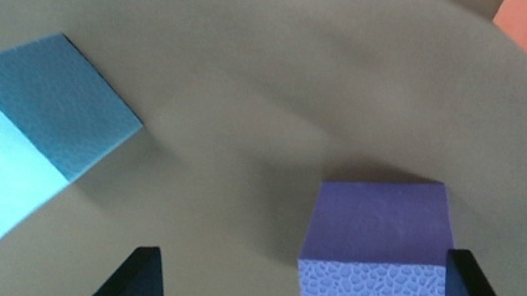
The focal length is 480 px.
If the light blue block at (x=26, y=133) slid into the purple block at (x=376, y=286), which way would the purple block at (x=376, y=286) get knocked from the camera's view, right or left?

Right

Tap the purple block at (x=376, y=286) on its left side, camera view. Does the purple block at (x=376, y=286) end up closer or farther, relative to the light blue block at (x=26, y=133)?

Farther

